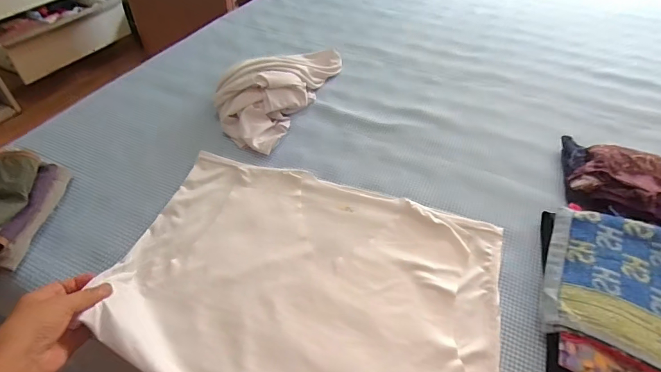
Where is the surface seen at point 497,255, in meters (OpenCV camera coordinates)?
(0.222, 0.092, 0.517)

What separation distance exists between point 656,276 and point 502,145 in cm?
28.7

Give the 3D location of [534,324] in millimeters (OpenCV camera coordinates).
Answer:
(241, 164, 462)

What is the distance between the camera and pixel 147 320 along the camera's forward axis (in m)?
0.426

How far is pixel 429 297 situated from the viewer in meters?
0.477

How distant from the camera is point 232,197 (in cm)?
57.6

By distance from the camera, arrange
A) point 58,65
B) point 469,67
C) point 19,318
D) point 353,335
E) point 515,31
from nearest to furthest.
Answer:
point 19,318
point 353,335
point 469,67
point 515,31
point 58,65

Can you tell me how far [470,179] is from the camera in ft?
2.008

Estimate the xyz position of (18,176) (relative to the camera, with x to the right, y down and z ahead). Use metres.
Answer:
(-0.390, -0.012, 0.488)

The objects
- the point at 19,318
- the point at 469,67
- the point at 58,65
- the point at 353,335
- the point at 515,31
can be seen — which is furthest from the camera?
the point at 58,65

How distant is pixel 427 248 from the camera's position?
524 mm

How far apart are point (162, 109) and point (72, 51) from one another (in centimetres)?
101.8

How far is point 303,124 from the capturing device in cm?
69.1

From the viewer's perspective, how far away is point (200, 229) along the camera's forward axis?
0.535 m

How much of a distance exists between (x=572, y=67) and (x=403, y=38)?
1.266 feet

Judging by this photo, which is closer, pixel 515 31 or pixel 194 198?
pixel 194 198

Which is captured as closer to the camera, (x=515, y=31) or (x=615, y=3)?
(x=515, y=31)

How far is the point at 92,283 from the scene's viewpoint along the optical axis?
17.00 inches

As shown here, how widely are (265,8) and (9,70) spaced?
85.8cm

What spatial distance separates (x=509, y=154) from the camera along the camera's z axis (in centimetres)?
64.5

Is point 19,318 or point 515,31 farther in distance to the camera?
point 515,31

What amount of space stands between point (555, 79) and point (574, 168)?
1.036 feet

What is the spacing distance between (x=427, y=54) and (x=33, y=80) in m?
1.285
